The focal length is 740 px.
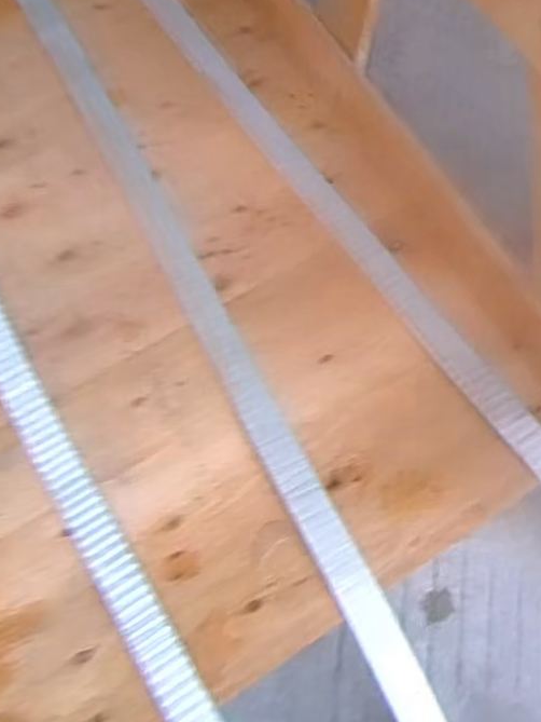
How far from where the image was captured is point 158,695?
25.52 inches

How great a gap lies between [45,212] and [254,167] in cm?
23.2

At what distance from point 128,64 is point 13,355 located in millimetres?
372

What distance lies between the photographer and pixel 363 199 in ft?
2.626

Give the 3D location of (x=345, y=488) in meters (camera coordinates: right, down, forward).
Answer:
(0.071, 0.117, 0.705)

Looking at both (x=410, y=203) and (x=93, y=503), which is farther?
(x=410, y=203)

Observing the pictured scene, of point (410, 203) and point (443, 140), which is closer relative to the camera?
point (410, 203)

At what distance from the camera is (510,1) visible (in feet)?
1.612

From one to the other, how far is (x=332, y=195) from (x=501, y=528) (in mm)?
405

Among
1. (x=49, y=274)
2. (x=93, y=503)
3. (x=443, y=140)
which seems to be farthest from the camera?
(x=443, y=140)

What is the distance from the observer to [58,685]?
2.165 feet

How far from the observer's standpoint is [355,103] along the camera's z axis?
84.3 cm

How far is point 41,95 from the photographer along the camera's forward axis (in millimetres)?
847

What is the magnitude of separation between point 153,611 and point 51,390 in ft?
0.752

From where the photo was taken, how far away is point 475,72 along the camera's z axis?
3.234 ft

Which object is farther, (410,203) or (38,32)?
(38,32)

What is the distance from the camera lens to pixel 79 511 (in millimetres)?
694

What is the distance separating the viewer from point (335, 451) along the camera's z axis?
71.7 centimetres

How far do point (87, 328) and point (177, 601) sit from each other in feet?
0.908

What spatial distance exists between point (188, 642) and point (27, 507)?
0.631 feet

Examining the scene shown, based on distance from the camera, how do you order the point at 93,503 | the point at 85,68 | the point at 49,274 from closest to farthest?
the point at 93,503 < the point at 49,274 < the point at 85,68

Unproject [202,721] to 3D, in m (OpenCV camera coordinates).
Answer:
(-0.056, 0.294, 0.643)

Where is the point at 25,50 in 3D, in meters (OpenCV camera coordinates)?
(-0.295, -0.375, 0.871)
